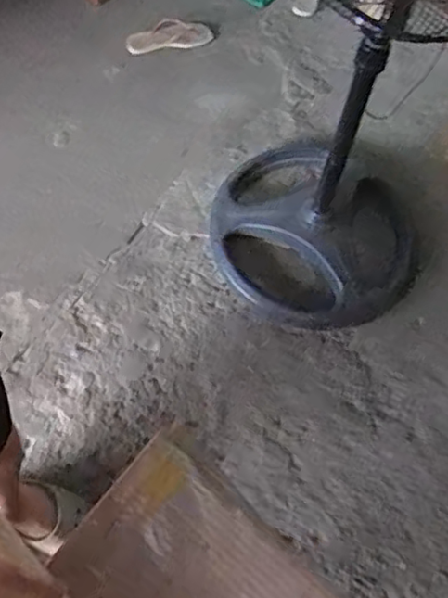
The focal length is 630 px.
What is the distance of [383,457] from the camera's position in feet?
4.260

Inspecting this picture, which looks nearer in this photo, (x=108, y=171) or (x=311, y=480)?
(x=311, y=480)

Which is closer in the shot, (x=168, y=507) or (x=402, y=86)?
(x=168, y=507)

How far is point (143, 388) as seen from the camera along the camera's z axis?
4.332 feet

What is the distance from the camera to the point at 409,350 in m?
1.397

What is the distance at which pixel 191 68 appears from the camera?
68.02 inches

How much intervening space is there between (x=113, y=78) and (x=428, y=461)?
1214mm

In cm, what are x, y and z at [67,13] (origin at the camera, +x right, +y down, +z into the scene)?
(-49.0, -89.3, 182.3)

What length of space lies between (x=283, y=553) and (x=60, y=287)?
3.330ft

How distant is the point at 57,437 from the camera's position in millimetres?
1269

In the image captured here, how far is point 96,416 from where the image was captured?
1.292m

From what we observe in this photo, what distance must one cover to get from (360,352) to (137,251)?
546 millimetres

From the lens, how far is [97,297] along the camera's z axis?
4.597ft

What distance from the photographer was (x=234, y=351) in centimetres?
136.1

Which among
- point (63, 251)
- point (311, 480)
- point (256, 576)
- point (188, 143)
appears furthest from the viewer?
point (188, 143)

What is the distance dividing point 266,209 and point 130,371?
48.7cm

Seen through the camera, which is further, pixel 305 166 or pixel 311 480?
pixel 305 166

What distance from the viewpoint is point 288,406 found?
131.9 cm

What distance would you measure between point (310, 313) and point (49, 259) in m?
0.605

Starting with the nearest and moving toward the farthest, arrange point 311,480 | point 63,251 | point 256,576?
point 256,576, point 311,480, point 63,251

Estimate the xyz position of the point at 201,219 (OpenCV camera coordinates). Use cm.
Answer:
(-5.7, -19.9, 148.6)

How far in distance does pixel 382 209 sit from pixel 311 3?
28.81 inches

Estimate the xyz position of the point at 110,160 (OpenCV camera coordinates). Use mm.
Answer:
(-296, -364, 1573)
